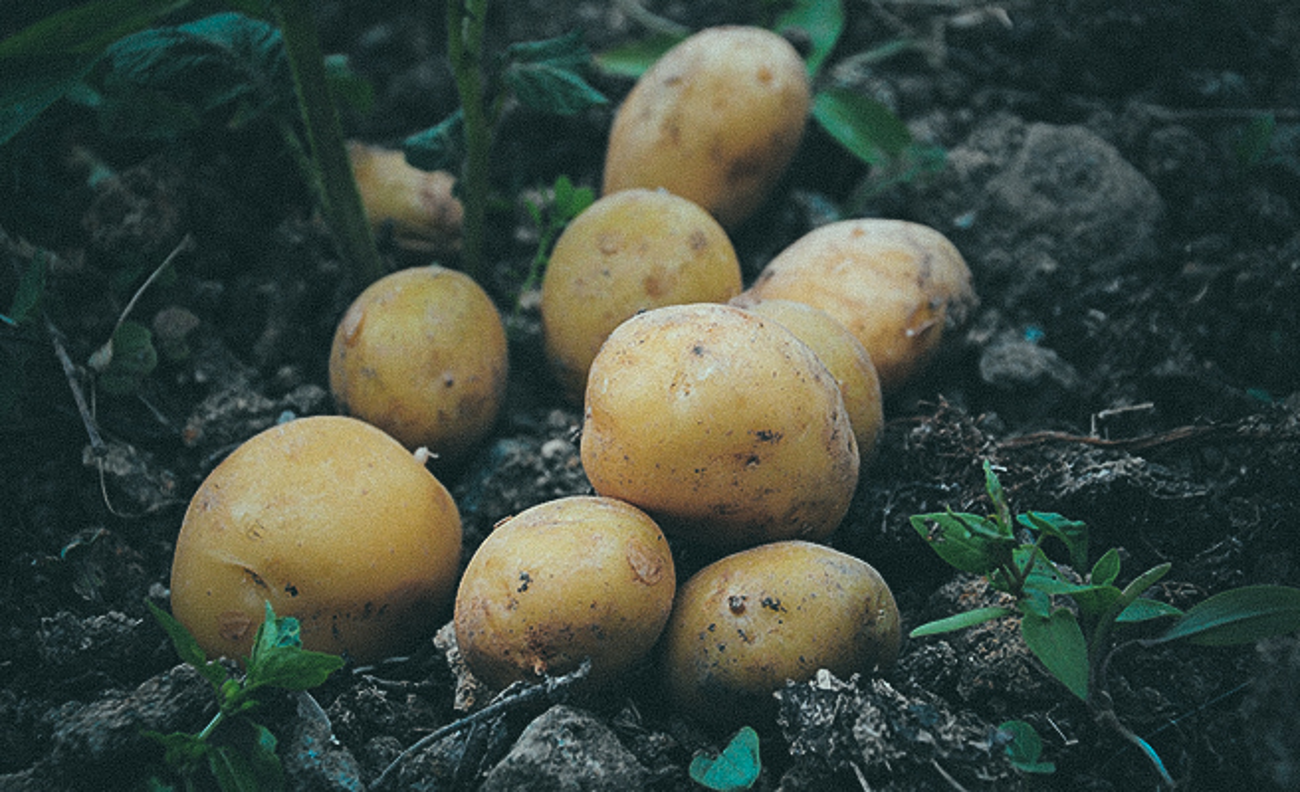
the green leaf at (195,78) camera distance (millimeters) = 368
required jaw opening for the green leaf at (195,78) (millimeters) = 30
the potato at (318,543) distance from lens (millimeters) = 290
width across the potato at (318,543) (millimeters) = 56
